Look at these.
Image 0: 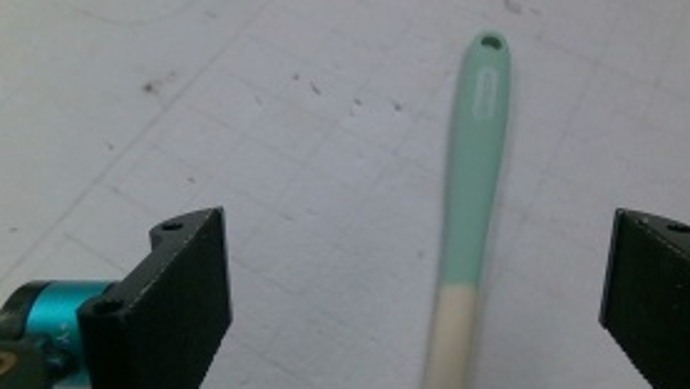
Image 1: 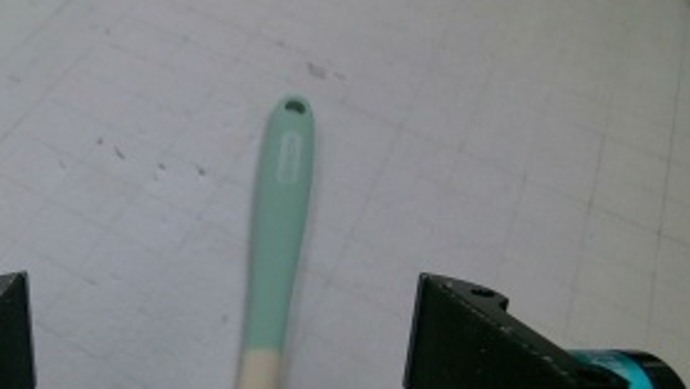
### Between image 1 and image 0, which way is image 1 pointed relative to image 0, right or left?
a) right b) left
a)

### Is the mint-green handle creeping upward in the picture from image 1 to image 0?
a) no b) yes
b)

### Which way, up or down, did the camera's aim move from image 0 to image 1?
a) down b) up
b)

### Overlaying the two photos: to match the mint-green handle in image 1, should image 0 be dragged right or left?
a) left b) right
a)

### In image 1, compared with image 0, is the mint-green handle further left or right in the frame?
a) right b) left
b)

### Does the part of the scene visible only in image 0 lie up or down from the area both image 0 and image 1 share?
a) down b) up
a)

